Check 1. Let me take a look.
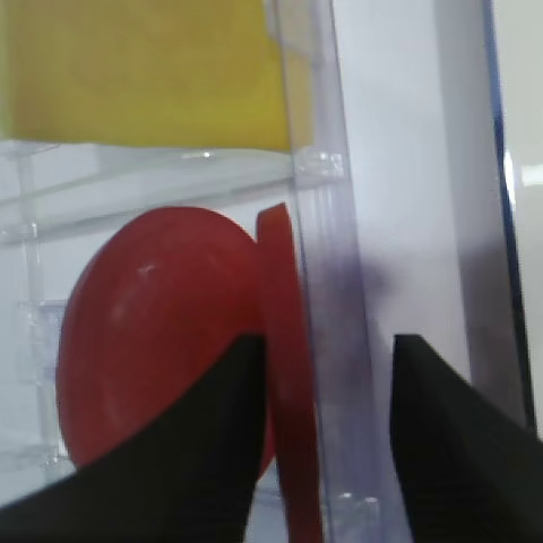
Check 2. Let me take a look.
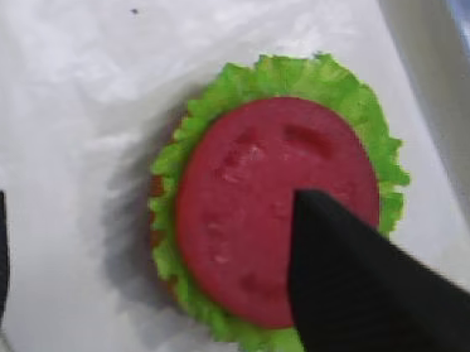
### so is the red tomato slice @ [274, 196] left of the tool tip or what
Nope.

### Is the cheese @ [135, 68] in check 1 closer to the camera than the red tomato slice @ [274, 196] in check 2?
Yep.

